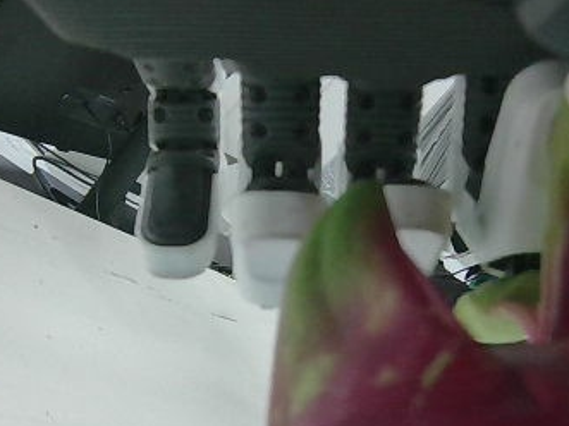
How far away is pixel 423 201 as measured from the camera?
0.508ft

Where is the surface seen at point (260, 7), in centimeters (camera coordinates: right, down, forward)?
(-0.3, -2.3, 9.2)

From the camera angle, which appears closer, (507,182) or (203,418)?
(507,182)

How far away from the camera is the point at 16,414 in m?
0.488

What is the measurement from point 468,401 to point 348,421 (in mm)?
15

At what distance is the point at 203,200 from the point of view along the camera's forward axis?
17.8 cm

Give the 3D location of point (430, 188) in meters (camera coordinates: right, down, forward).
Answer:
(0.028, -0.005, 0.155)

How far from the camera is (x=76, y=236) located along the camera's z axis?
0.820m

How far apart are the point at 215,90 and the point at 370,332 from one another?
0.302 feet

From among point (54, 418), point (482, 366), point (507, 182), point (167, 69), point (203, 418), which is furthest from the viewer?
point (203, 418)

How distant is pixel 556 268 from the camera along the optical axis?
0.359 ft

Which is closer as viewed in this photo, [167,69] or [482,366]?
[482,366]

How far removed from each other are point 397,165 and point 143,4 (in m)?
0.081

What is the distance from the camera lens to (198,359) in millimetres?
771

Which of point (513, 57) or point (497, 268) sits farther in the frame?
point (497, 268)

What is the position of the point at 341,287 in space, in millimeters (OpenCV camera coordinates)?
(8, 10, 108)

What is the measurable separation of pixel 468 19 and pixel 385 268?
3.4 cm

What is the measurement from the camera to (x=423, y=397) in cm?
9.2

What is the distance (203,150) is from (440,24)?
96 millimetres

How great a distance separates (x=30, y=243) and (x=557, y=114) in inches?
26.03

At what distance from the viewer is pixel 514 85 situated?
0.115m

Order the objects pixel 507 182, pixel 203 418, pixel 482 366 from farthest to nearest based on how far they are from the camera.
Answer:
pixel 203 418
pixel 507 182
pixel 482 366

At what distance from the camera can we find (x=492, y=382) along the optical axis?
0.092 metres
